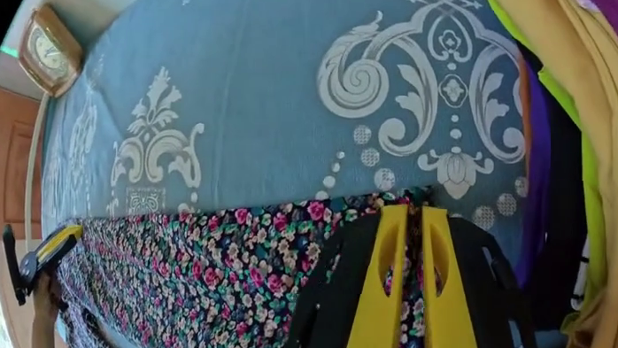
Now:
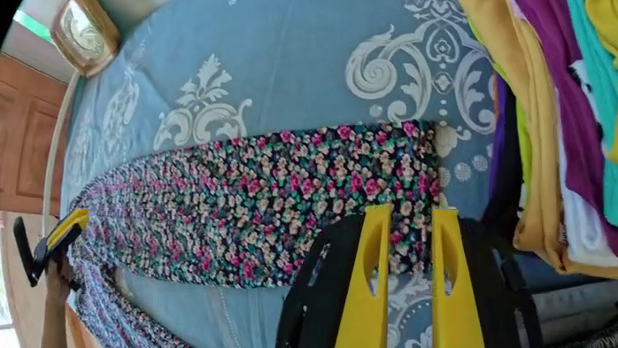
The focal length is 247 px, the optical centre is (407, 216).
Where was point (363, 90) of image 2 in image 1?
[343, 105]
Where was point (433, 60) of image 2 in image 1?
[438, 59]
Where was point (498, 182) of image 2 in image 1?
[544, 252]
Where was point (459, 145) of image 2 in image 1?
[479, 181]
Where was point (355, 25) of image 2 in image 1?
[330, 15]
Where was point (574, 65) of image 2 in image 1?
out of view
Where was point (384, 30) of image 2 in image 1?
[369, 19]
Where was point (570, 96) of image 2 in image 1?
out of view
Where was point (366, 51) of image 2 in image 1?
[345, 49]
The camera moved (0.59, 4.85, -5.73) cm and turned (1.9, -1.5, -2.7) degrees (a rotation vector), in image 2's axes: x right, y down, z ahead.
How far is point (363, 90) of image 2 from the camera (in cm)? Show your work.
Same point in image 1: (343, 105)
Lens distortion: too large to triangulate
Depth ≈ 22.2 cm
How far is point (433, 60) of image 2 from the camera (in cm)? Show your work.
Same point in image 1: (438, 59)
Lens distortion: too large to triangulate
Depth ≈ 22.1 cm
